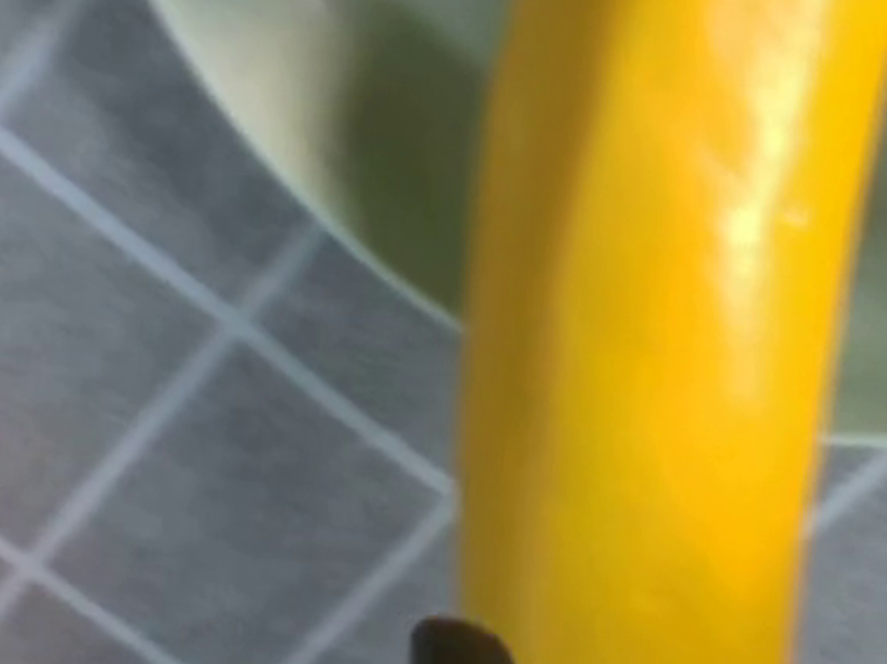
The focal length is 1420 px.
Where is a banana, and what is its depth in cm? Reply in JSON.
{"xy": [651, 405], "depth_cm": 12.6}
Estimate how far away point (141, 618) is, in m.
0.208
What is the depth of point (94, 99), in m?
0.179
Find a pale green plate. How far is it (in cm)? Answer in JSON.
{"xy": [277, 31], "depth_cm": 16.4}
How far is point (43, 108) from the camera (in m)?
0.180
